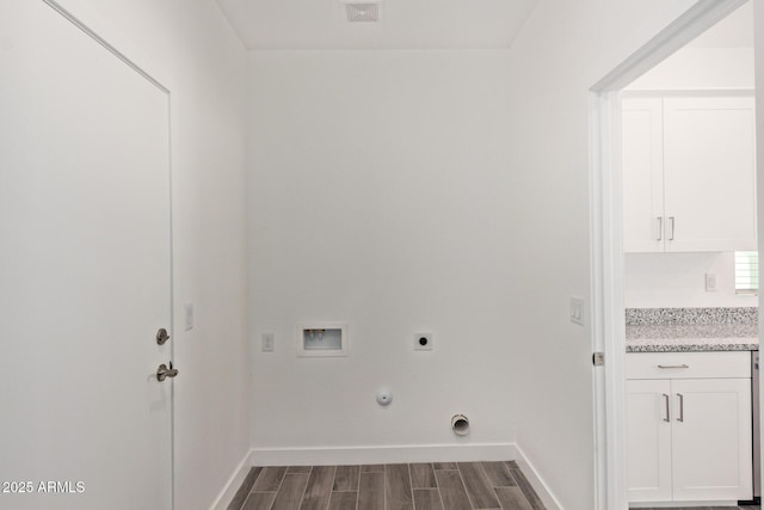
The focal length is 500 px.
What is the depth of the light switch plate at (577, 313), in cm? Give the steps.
Edge pixels: (577, 297), (577, 324)
Real size ≈ 11.6 cm
Size in pixels = 324 - 297 = 27 px
Depth = focal length · real size / size in pixels = 500 · 11.6 / 27 = 214.8 cm
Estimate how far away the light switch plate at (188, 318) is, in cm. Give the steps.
Edge pixels: (189, 303), (189, 330)
Real size ≈ 11.4 cm
Size in pixels = 330 - 303 = 27 px
Depth = focal length · real size / size in pixels = 500 · 11.4 / 27 = 211.1 cm
